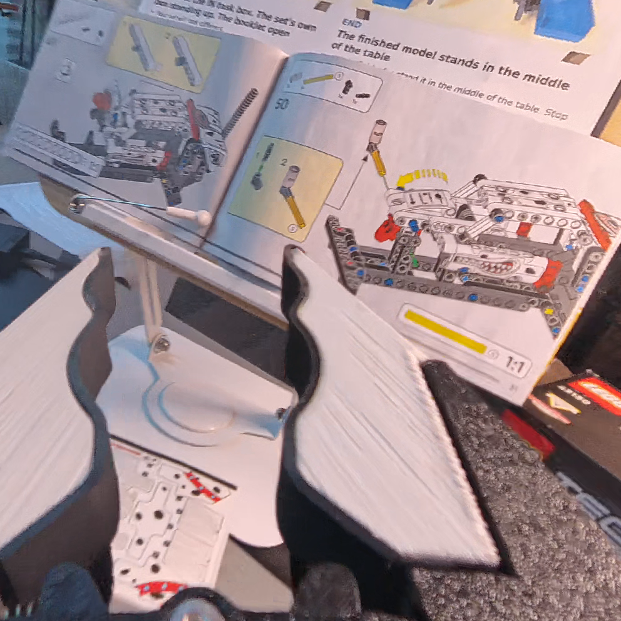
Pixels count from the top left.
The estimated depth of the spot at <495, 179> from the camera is 269 millimeters.
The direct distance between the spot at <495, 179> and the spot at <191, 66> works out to 189 millimeters.
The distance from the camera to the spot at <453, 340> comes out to 269 millimeters.
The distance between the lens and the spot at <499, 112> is 271 millimeters.
